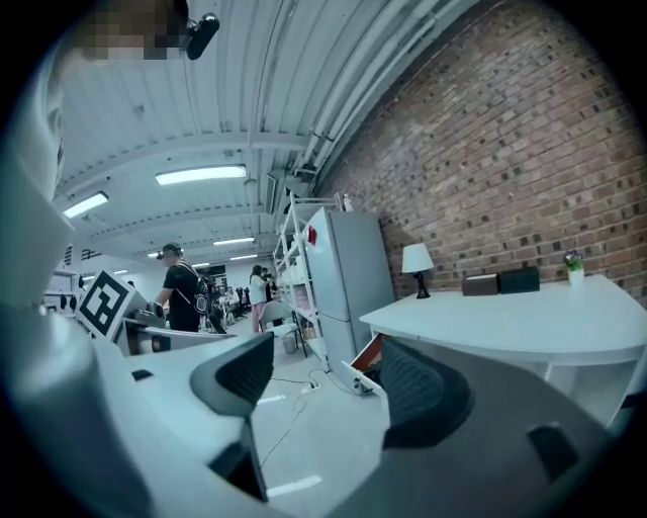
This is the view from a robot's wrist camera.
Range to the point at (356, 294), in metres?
1.089 metres

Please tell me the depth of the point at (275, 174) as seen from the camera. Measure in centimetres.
216.1 centimetres

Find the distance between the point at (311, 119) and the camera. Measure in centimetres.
156.0 centimetres

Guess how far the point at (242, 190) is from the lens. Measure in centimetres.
261.4 centimetres

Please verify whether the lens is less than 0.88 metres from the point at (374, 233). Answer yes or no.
no

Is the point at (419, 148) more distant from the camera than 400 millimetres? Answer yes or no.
yes

